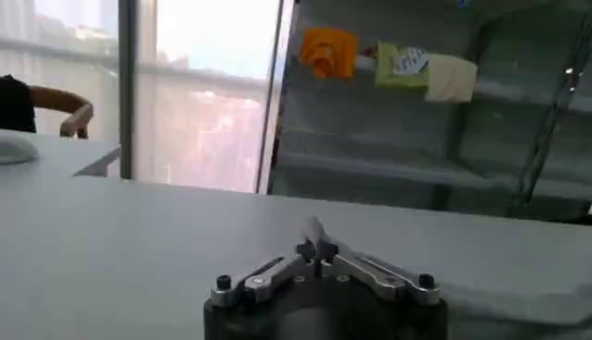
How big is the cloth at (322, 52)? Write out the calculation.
True size ≈ 17.4 cm
Edges: (301, 49), (354, 57)
Size in pixels = √((354 − 301)² + (57 − 49)²) = 54 px
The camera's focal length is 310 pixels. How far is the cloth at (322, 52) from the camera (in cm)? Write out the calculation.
Distance from the camera = focal length × true size ÷ size in pixels = 310 × 17.4 ÷ 54 = 99.9 cm
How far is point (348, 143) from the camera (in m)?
1.37
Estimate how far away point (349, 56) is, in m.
0.99
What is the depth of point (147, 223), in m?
0.38
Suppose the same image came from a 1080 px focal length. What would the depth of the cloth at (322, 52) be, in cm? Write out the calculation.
Distance from the camera = focal length × true size ÷ size in pixels = 1080 × 17.4 ÷ 54 = 348.0 cm
